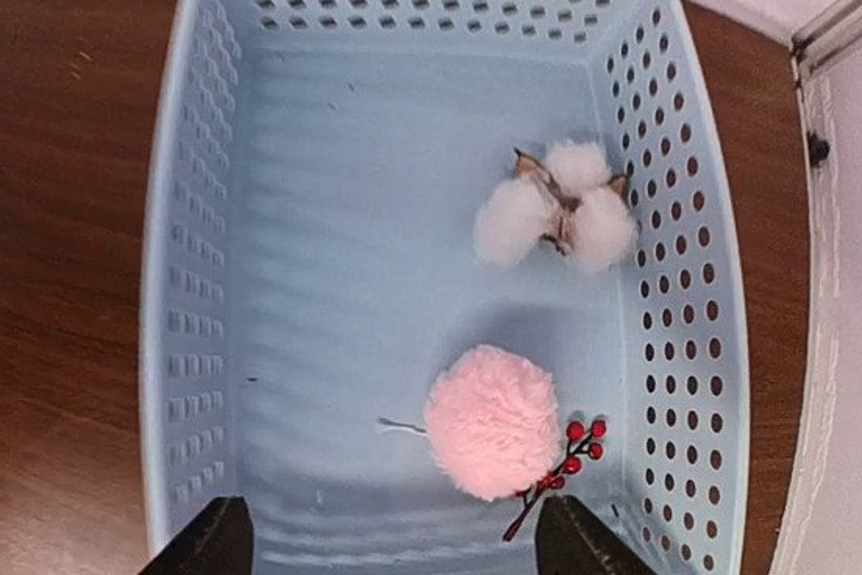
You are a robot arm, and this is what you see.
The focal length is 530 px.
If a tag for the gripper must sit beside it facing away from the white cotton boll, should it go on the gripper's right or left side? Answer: left
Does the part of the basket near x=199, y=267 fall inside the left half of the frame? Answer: yes
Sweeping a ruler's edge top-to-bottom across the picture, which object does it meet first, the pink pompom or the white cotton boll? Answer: the white cotton boll
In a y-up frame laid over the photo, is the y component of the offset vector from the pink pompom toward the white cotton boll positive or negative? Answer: positive
